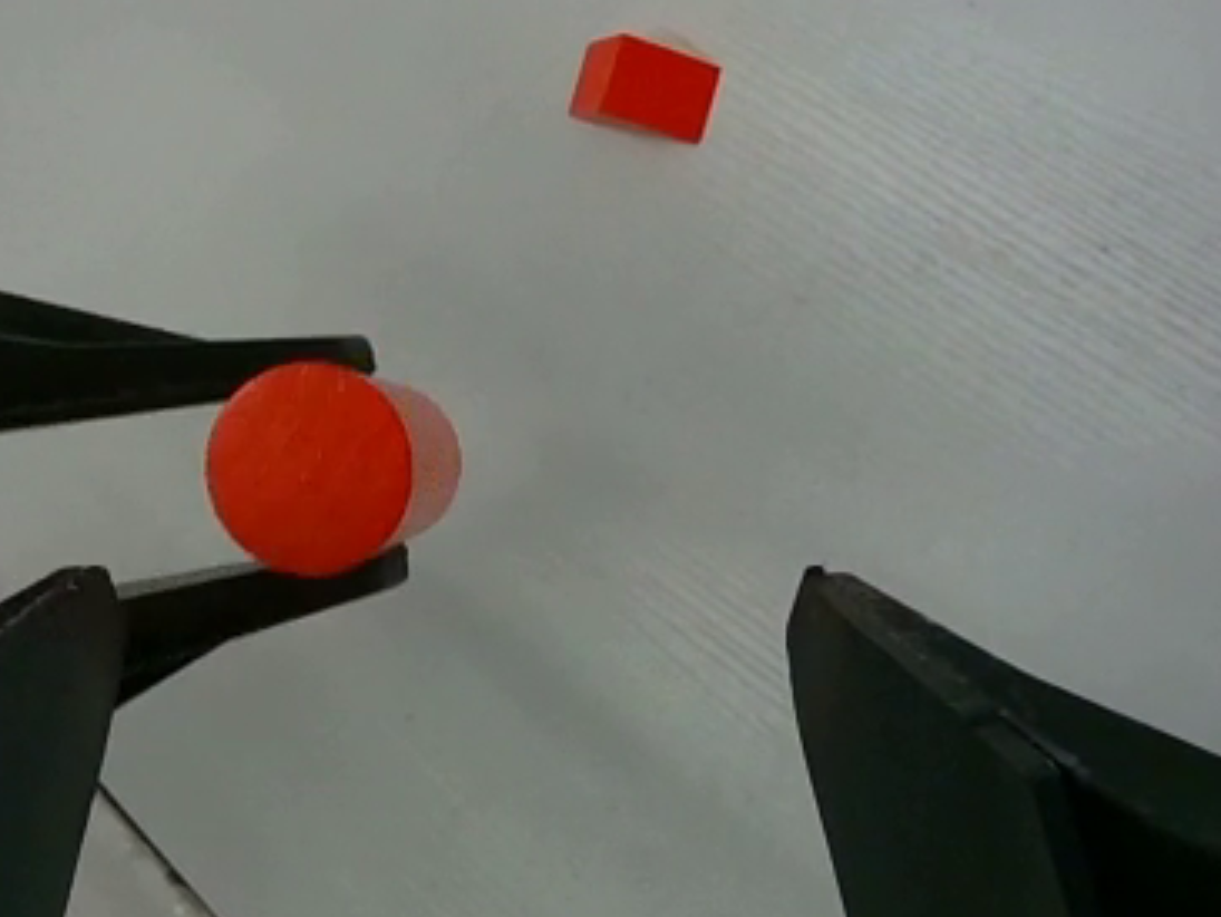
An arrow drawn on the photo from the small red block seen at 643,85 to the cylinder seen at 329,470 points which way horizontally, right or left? Left
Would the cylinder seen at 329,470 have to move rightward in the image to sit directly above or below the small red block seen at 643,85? Yes
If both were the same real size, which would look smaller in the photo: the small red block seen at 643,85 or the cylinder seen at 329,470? The small red block
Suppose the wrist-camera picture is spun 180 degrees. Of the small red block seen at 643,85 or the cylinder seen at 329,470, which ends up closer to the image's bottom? The small red block
